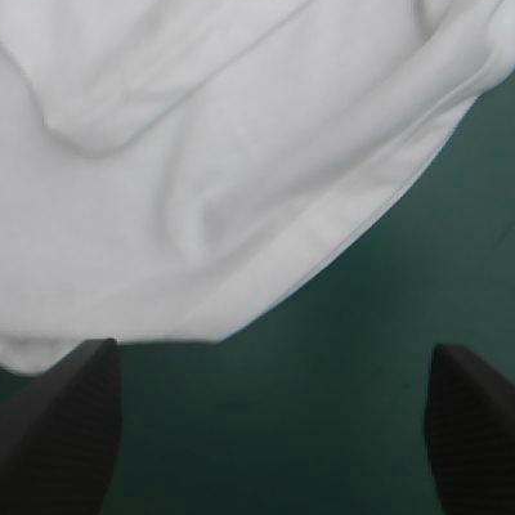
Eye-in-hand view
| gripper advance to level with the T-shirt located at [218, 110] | 17.4 cm |
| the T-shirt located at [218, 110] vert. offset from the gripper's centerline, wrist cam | 2.0 cm up |
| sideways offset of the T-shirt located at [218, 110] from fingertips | 2.3 cm left |
